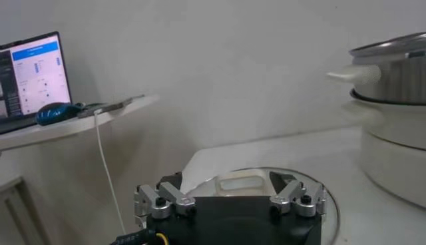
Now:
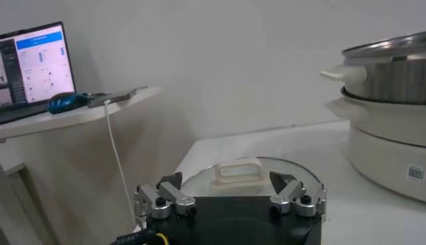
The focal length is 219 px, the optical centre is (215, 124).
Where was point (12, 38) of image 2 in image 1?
[8, 50]
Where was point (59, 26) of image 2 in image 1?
[55, 36]
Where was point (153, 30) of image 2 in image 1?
[150, 37]
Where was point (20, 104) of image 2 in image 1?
[15, 117]
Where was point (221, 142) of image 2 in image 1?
[223, 152]
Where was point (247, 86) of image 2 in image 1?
[249, 92]
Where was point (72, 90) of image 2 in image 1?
[68, 100]
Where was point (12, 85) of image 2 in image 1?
[7, 97]
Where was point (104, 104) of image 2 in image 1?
[94, 114]
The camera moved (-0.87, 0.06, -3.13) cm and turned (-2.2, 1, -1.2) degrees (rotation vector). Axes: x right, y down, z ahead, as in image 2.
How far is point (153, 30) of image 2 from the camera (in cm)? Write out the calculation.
Match in image 1: (150, 37)
Lens distortion: small
Without the rotation = (150, 37) rotated by (2.2, -1, 1.2) degrees = (147, 25)
Disparity in x = 147 - 153 = -6 px, too small to triangulate
Depth ≈ 69.3 cm
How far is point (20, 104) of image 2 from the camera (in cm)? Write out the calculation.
Match in image 1: (15, 117)
Lens distortion: small
Without the rotation = (15, 117) rotated by (2.2, -1, 1.2) degrees = (8, 104)
Disparity in x = 8 - 20 = -12 px
Pixels from centre = 8 - 215 = -207 px
Depth = (focal length * move right - pixels from centre * move ahead) / disparity = (219 * (-0.87) - (-207) * (-3.13)) / (-12) = (-190.53 - 647.91) / (-12) = -838.44 / (-12) = 69.9 cm
